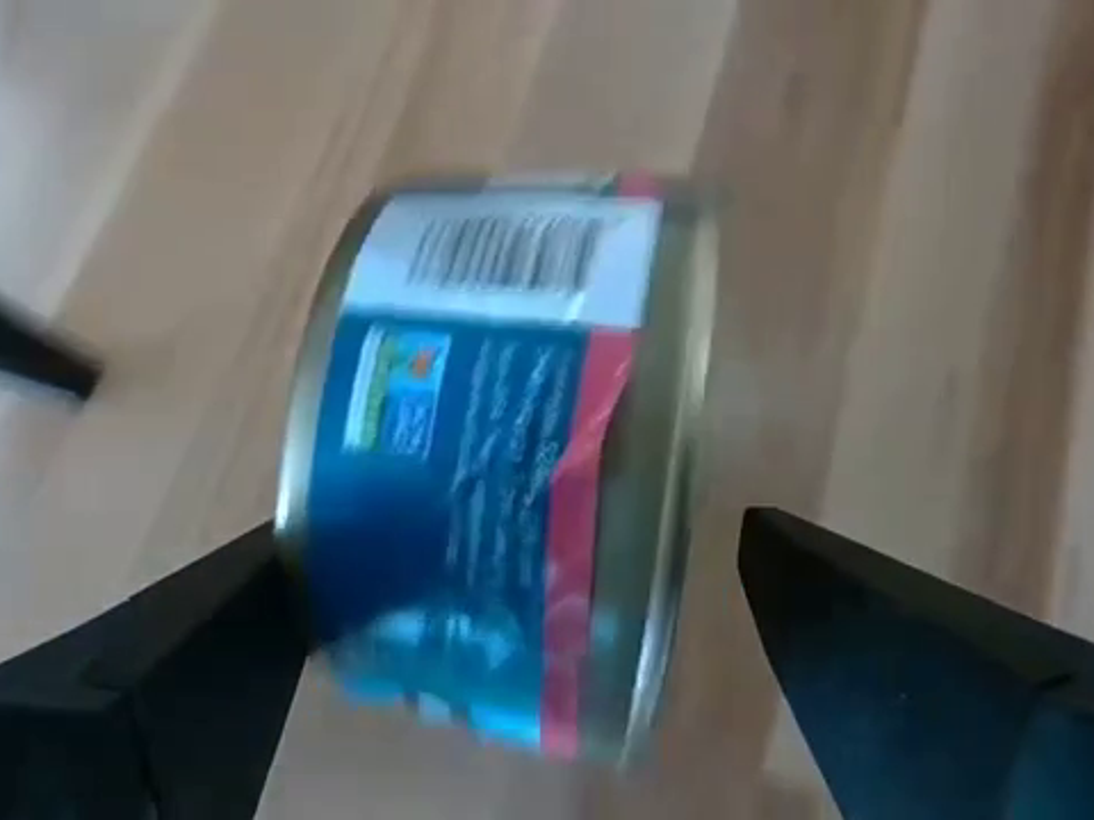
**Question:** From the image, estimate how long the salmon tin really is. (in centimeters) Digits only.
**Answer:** 7.0

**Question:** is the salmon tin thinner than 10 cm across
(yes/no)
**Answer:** yes

